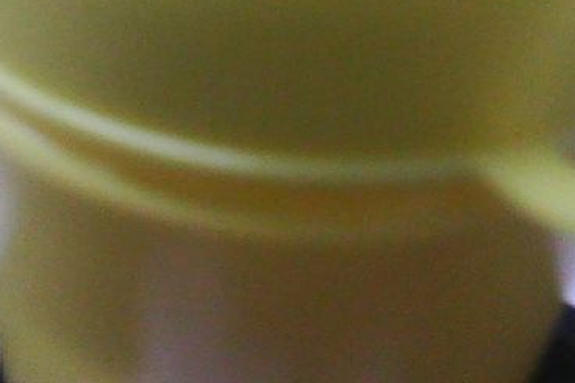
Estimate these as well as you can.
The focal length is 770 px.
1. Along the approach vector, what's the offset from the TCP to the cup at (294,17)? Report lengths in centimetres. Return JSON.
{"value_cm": 0.8}
